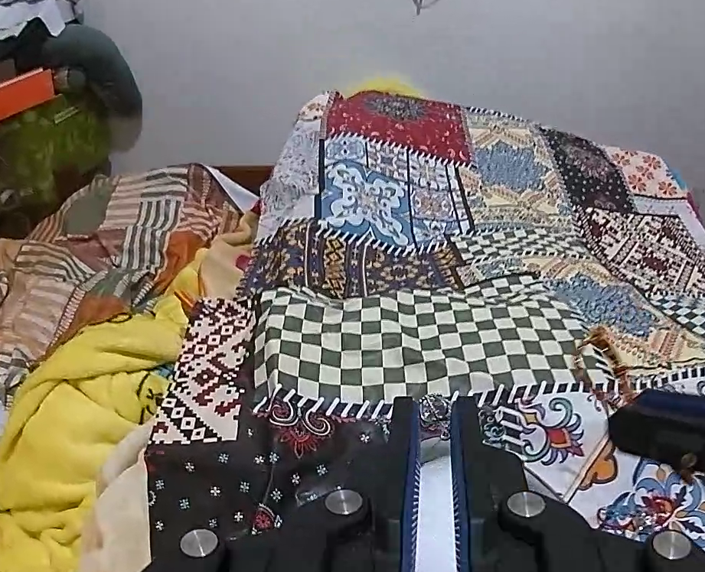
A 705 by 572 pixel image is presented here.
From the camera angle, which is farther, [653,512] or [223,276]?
[223,276]

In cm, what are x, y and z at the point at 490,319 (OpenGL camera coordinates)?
(10.7, -2.6, -35.5)

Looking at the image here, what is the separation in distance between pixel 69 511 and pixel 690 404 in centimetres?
41.1

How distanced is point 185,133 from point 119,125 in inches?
11.09

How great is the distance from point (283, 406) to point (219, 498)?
7.2 centimetres

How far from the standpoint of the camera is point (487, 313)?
36.2 cm

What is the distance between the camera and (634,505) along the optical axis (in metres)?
0.23

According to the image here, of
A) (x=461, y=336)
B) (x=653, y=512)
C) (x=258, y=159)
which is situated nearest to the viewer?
(x=653, y=512)

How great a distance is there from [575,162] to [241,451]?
722 mm

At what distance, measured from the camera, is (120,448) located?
11.64 inches

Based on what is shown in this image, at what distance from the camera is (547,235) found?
579 millimetres

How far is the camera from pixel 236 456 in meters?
0.27

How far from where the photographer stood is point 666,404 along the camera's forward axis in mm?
140

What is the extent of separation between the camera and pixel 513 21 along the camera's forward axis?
125.1 centimetres

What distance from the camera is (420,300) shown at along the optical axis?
1.272 feet

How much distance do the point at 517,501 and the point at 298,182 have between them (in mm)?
597

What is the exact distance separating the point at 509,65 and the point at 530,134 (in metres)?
0.74

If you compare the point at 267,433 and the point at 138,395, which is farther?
the point at 138,395

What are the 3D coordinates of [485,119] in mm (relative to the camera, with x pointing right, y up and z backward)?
(235, 308, -800)

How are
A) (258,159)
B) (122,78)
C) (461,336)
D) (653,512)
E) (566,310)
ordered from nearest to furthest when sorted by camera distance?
(653,512) < (461,336) < (566,310) < (122,78) < (258,159)

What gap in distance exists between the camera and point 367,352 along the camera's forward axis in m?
0.34

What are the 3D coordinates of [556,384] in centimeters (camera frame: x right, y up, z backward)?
(13.7, -6.7, -29.3)

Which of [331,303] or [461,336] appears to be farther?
[331,303]
